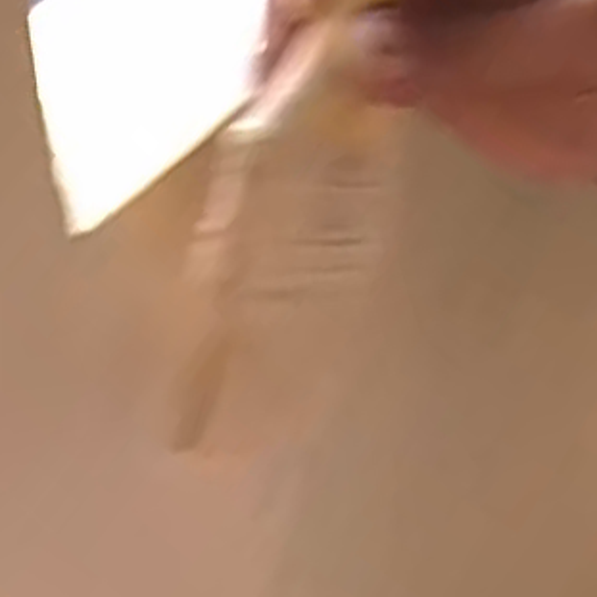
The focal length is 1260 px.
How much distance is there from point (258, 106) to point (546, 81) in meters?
0.08

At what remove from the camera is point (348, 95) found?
11.98 inches

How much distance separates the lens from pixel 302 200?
1.009 feet

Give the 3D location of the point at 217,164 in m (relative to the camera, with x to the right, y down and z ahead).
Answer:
(-0.019, -0.032, 0.298)

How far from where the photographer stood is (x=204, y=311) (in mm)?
304

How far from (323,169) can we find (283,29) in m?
0.04

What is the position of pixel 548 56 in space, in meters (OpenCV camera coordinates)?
(0.063, -0.061, 0.317)

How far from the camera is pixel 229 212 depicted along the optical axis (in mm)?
300

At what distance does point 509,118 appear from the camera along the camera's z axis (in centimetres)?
34.4

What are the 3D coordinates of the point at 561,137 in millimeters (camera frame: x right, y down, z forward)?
(71, -44, 343)

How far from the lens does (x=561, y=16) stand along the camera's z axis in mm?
310

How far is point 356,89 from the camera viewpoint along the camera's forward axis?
30.5cm

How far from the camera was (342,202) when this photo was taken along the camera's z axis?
0.32 meters

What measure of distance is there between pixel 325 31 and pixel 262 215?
47 millimetres

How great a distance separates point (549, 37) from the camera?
31.3cm
